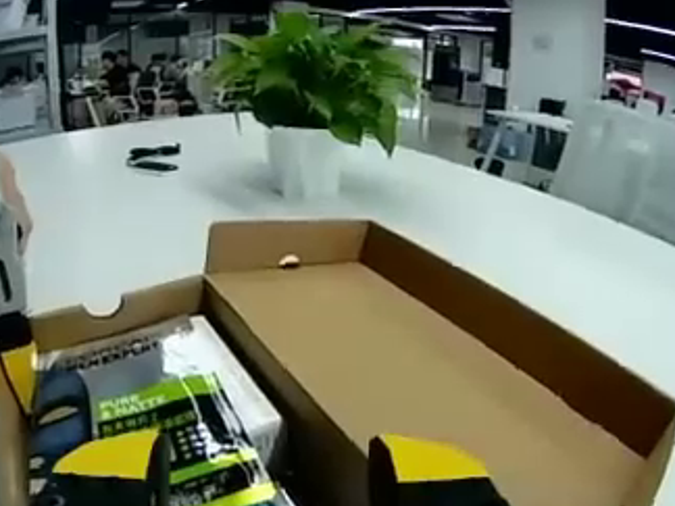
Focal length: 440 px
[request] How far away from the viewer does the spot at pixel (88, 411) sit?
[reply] around 8.1 in
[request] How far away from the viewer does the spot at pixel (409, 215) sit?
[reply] around 29.4 in
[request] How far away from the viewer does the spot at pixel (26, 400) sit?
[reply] around 8.2 in
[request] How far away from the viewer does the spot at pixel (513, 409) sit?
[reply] around 9.2 in
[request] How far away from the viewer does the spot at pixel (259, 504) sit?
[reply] around 7.0 in
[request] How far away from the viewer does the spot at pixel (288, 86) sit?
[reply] around 25.8 in
